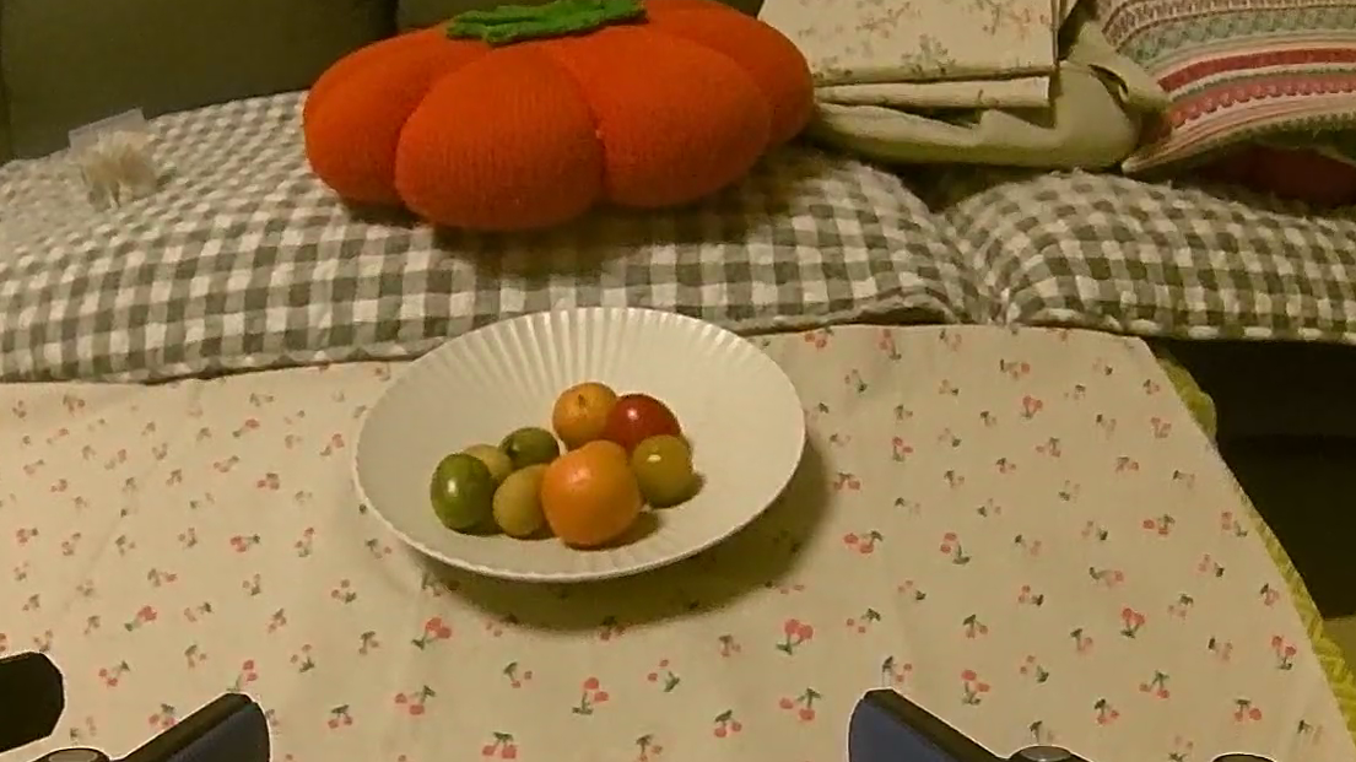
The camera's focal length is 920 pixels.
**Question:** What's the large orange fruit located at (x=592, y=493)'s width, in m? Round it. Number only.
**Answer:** 0.04

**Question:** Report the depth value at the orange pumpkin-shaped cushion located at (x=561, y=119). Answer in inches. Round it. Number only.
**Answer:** 20

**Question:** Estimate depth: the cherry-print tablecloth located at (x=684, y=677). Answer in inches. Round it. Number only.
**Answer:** 14

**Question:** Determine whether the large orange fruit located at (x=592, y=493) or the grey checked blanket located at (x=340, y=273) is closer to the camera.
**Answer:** large orange fruit

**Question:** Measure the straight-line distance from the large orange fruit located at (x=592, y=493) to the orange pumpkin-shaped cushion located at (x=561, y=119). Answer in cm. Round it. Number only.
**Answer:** 26

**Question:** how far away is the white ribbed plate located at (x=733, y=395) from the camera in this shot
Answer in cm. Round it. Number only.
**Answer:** 45

